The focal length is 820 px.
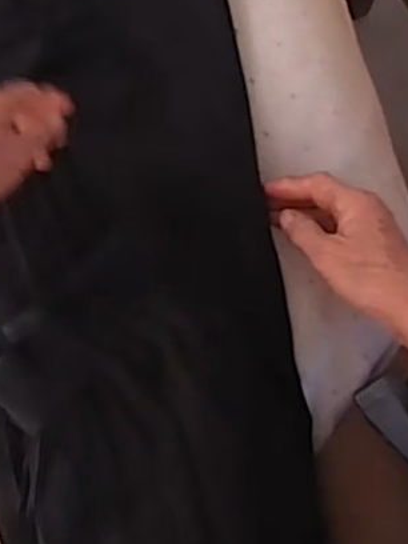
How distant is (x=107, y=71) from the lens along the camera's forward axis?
1.824 ft

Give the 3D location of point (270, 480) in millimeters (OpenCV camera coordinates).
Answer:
(38, 119, 493)

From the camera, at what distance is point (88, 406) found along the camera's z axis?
1.666ft

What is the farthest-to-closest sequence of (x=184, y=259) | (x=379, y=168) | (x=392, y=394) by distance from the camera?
(x=379, y=168), (x=184, y=259), (x=392, y=394)

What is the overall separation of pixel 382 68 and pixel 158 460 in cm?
100.4

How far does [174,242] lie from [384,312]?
14.0 cm

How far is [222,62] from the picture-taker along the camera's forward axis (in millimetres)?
562

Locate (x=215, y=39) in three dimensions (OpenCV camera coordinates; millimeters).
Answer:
(8, -164, 561)

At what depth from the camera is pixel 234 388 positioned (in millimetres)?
497

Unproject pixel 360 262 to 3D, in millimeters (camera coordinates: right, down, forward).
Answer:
(94, -7, 495)

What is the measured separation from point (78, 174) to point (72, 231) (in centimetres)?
4.2

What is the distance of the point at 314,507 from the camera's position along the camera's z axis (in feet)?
1.666

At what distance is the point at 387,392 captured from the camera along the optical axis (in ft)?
1.555

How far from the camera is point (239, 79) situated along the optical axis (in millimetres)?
567

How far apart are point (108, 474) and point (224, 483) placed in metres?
0.073

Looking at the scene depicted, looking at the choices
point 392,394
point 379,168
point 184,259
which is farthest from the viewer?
point 379,168

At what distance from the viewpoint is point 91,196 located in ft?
1.804

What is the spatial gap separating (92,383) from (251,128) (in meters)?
0.209

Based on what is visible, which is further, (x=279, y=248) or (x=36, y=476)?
(x=279, y=248)

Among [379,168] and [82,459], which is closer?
[82,459]

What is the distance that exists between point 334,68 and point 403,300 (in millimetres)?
198

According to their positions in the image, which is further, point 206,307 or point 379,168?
point 379,168

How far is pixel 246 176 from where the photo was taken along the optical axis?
56.0 cm
